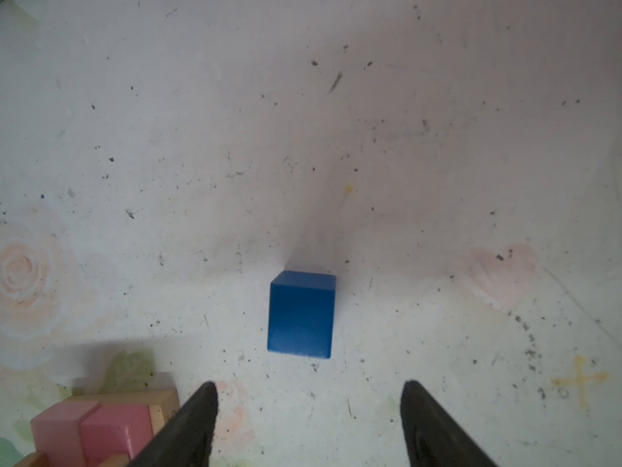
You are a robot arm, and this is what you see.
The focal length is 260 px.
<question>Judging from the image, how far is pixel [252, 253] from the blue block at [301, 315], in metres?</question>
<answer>~0.049 metres</answer>
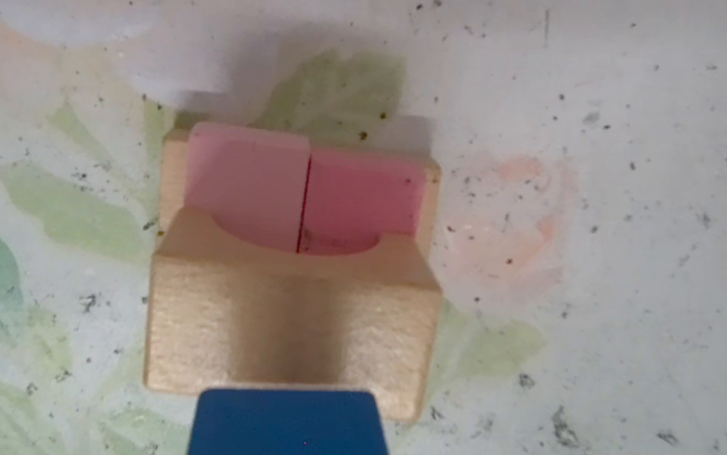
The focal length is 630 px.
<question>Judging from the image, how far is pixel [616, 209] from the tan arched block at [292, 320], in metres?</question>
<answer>~0.112 metres</answer>
